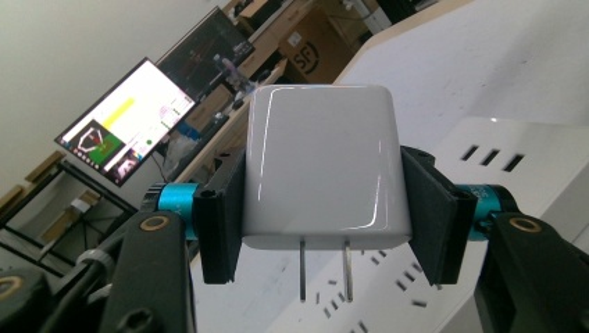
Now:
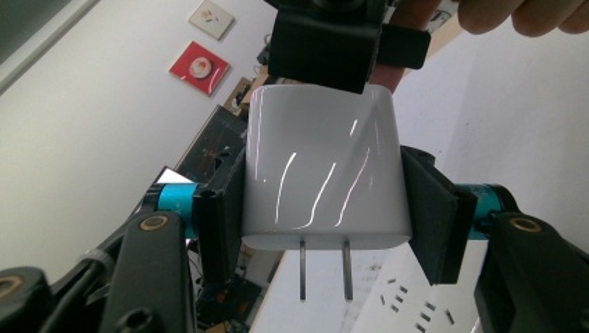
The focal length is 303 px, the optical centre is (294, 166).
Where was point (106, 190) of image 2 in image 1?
[72, 69]
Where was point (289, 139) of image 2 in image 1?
moved
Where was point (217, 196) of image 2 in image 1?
on the gripper
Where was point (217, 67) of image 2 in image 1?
out of view
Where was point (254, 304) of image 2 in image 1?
hidden
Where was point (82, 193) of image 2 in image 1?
[43, 64]
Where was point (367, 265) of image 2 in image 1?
hidden
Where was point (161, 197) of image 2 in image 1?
on the gripper
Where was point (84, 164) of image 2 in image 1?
[48, 31]
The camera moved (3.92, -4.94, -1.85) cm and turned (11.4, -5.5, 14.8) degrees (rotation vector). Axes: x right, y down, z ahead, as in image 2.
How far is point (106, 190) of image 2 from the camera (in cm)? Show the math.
In image 1: (72, 69)
Lens distortion: small
With the camera's turn undone = (72, 69) rotated by (-11.4, 5.5, -14.8) degrees = (110, 186)
Parallax in x = 110 − 106 = 4 px, too small to triangulate
Estimated depth ≈ 277.6 cm
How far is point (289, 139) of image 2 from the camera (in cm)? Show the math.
In image 1: it moved, so can't triangulate
Estimated depth ≈ 9.9 cm
